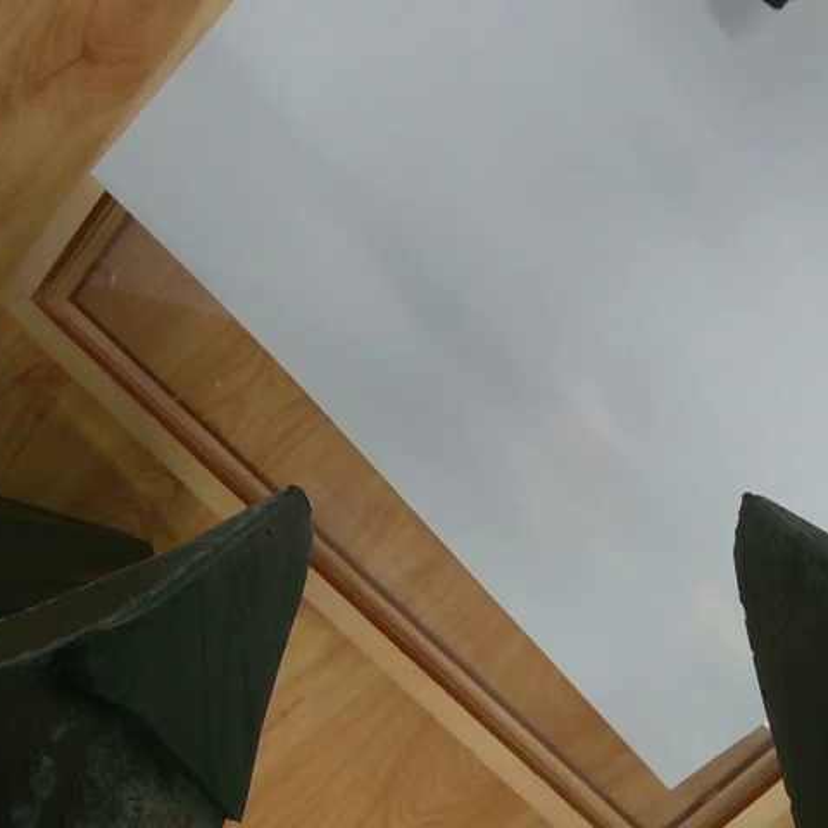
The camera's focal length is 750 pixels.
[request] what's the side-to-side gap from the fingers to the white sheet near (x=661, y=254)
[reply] 6.0 centimeters to the right
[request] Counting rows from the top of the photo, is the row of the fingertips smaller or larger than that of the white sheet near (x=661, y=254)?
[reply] larger
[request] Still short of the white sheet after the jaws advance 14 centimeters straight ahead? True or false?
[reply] true
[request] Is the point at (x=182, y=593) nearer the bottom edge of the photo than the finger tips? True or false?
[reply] true
